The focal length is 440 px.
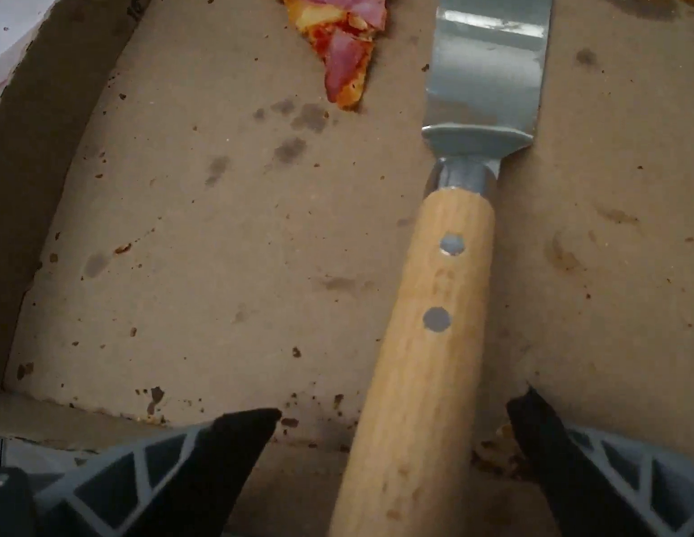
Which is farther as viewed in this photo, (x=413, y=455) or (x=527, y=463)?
(x=527, y=463)

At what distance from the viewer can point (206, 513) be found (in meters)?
0.090

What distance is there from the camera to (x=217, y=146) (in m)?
0.192

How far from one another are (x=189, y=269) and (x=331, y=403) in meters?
0.077

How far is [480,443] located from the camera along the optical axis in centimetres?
12.7

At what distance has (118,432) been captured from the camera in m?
0.138

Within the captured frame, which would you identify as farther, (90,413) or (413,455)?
(90,413)

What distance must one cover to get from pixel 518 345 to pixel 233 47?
7.53 inches

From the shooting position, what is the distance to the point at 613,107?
6.30 inches

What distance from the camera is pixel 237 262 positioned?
0.168 metres

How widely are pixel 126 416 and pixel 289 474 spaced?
0.231 feet

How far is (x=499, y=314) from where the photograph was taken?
0.140 meters

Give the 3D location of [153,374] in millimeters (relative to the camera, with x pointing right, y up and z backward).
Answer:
(-71, -38, -158)

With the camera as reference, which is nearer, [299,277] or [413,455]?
[413,455]

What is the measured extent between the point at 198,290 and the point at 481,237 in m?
0.107

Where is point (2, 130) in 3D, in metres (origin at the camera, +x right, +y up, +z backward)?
(-0.148, 0.060, -0.176)

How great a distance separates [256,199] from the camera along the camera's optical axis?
0.177 meters
